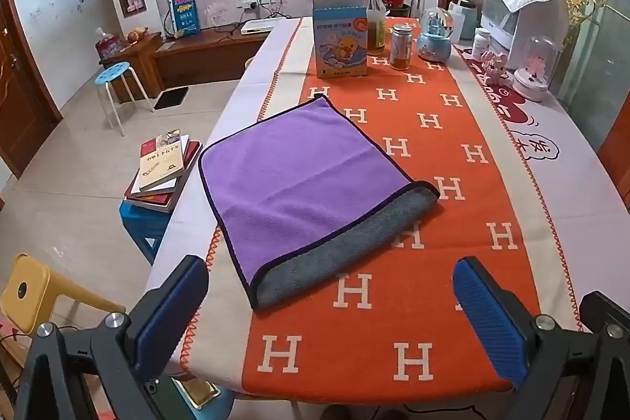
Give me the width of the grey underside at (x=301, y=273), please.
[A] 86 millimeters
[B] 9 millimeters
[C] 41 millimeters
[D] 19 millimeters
C

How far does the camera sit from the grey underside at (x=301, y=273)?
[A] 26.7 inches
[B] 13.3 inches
B

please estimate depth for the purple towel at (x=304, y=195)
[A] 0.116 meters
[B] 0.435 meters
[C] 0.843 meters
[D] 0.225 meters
B

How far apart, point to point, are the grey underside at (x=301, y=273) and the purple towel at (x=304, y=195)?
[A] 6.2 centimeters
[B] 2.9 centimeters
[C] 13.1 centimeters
C

